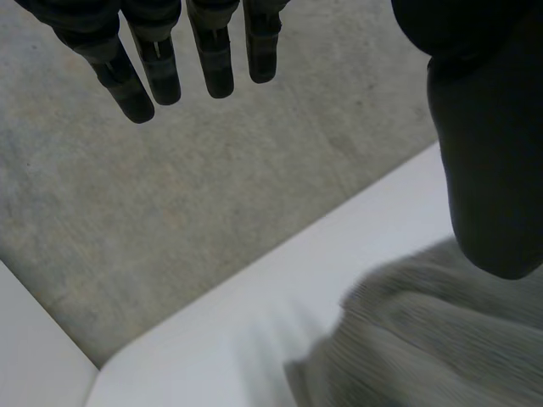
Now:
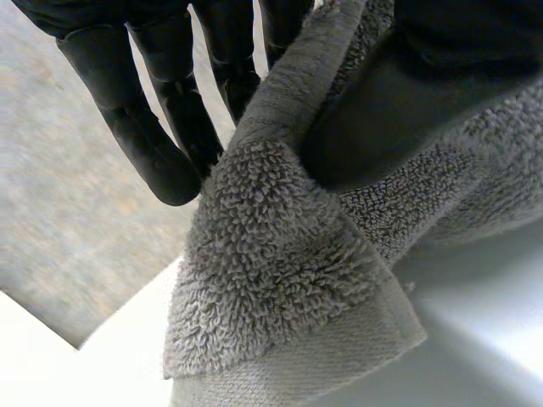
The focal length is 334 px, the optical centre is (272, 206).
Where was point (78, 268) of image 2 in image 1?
[114, 280]
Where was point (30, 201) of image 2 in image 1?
[78, 201]
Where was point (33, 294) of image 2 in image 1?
[62, 301]
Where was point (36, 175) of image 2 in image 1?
[88, 174]
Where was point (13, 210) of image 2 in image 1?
[59, 209]
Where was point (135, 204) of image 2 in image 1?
[185, 220]
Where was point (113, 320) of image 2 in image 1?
[142, 342]
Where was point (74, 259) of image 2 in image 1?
[112, 270]
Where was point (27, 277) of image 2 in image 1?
[59, 282]
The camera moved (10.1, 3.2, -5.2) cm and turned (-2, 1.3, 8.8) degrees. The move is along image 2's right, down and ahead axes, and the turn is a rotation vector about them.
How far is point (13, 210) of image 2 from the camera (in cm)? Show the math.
Match in image 1: (59, 209)
Lens distortion: small
Without the rotation = (59, 209) rotated by (2, -1.3, -8.8) degrees = (51, 231)
Shift in x = 51 - 13 = 38 px
Pixels from centre = 51 - 272 = -221 px
Depth = (focal length * move right - pixels from centre * move ahead) / shift = (334 * 10.1 - (-221) * (-5.2)) / 38 = (3373.4 - 1149.2) / 38 = 2224.2 / 38 = 58.5 cm
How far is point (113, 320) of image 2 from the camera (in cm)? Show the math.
Match in image 1: (142, 342)
Lens distortion: small
Without the rotation = (142, 342) rotated by (2, -1.3, -8.8) degrees = (157, 348)
Shift in x = 157 - 113 = 44 px
Pixels from centre = 157 - 272 = -115 px
Depth = (focal length * move right - pixels from centre * move ahead) / shift = (334 * 10.1 - (-115) * (-5.2)) / 44 = (3373.4 - 598) / 44 = 2775.4 / 44 = 63.1 cm
